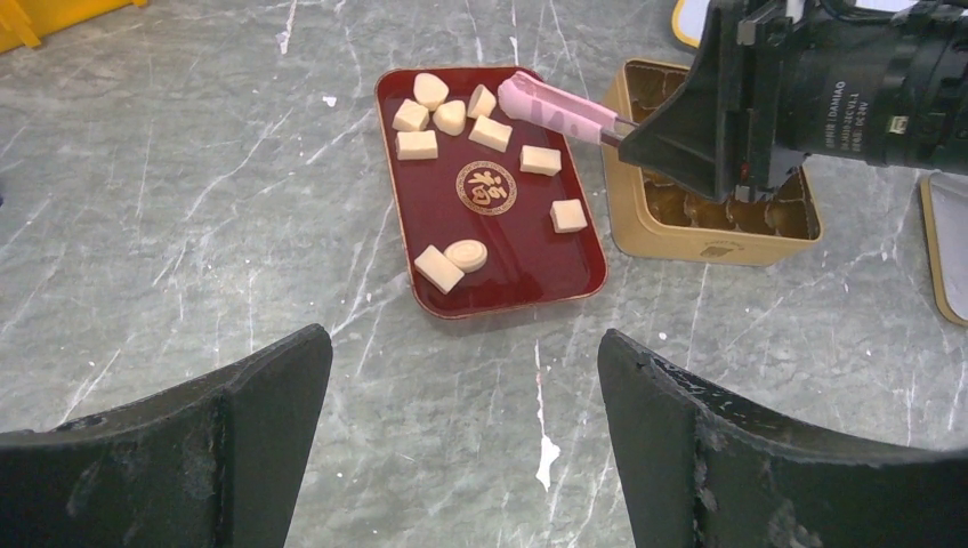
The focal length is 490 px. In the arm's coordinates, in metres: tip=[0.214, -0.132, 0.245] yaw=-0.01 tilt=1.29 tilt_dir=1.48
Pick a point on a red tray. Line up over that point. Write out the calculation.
Red tray: pixel (546, 267)
Going straight down, the gripper lands at: (384, 419)
Gap right in the picture ~ 0.127 m
Gap up in the picture ~ 0.132 m
Picture right, in the arm's axes = (cos(yaw), sin(yaw)) = (cos(-0.01), sin(-0.01)) = (1.000, -0.010)
Picture up, in the arm's axes = (-sin(yaw), cos(yaw)) = (0.010, 1.000)
Move = gap right * picture right + gap up * picture up = 0.127 * (1.000, -0.010) + 0.132 * (0.010, 1.000) = (0.128, 0.131) m
Target = tip + move = (0.214, -0.132) + (0.128, 0.131) = (0.342, -0.001) m
Length of the move = sqrt(0.128**2 + 0.131**2) = 0.183 m
Lined up before the move (within 0.02 m)? 0.183 >= 0.02, so no
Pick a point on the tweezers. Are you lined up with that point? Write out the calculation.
Tweezers: pixel (535, 103)
Going straight down, the gripper lands at: (384, 419)
Gap right in the picture ~ 0.076 m
Gap up in the picture ~ 0.207 m
Picture right, in the arm's axes = (cos(yaw), sin(yaw)) = (cos(-0.01), sin(-0.01)) = (1.000, -0.010)
Picture up, in the arm's axes = (-sin(yaw), cos(yaw)) = (0.010, 1.000)
Move = gap right * picture right + gap up * picture up = 0.076 * (1.000, -0.010) + 0.207 * (0.010, 1.000) = (0.078, 0.206) m
Target = tip + move = (0.214, -0.132) + (0.078, 0.206) = (0.292, 0.074) m
Length of the move = sqrt(0.078**2 + 0.206**2) = 0.220 m
Lined up (within 0.02 m)? 0.220 >= 0.02, so no
